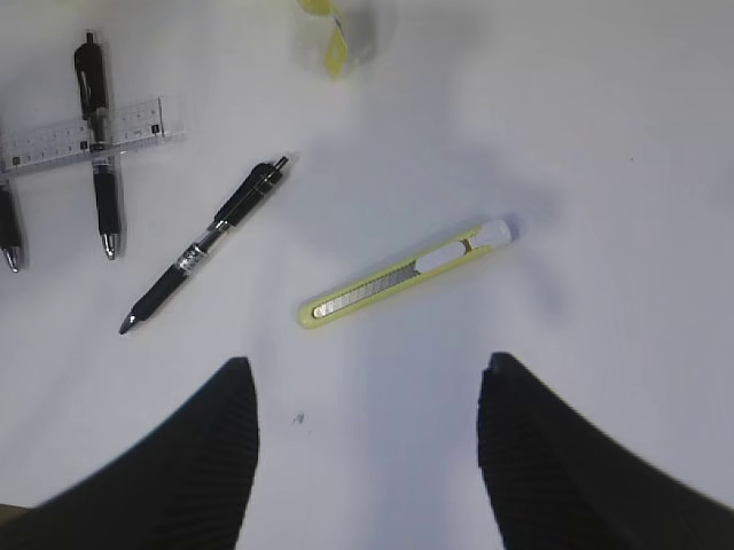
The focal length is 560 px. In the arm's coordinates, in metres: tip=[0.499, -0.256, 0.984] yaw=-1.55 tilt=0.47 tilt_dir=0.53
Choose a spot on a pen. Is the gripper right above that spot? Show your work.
Pen: pixel (264, 177)
Spot straight below the gripper: (441, 291)
Offset right in the picture ≈ -0.103 m
Offset up in the picture ≈ 0.065 m
Picture right, in the arm's axes = (cos(yaw), sin(yaw)) = (cos(-1.55), sin(-1.55)) = (0.021, -1.000)
Picture up, in the arm's axes = (-sin(yaw), cos(yaw)) = (1.000, 0.021)
Move = offset right × picture right + offset up × picture up = -0.103 × (0.021, -1.000) + 0.065 × (1.000, 0.021) = (0.063, 0.104) m
Goal = tip + move = (0.499, -0.256) + (0.063, 0.104) = (0.562, -0.152) m
Length of the move = √(0.063² + 0.104²) = 0.122 m
Lined up (within 0.02 m)? 0.122 ≥ 0.02, so no
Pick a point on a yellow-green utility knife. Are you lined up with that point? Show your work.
Yellow-green utility knife: pixel (490, 235)
Spot straight below the gripper: (441, 291)
Offset right in the picture ≈ 0.027 m
Offset up in the picture ≈ 0.030 m
Picture right, in the arm's axes = (cos(yaw), sin(yaw)) = (cos(-1.55), sin(-1.55)) = (0.021, -1.000)
Picture up, in the arm's axes = (-sin(yaw), cos(yaw)) = (1.000, 0.021)
Move = offset right × picture right + offset up × picture up = 0.027 × (0.021, -1.000) + 0.030 × (1.000, 0.021) = (0.031, -0.026) m
Goal = tip + move = (0.499, -0.256) + (0.031, -0.026) = (0.530, -0.282) m
Length of the move = √(0.031² + (-0.026)²) = 0.040 m
Lined up (within 0.02 m)? 0.040 ≥ 0.02, so no
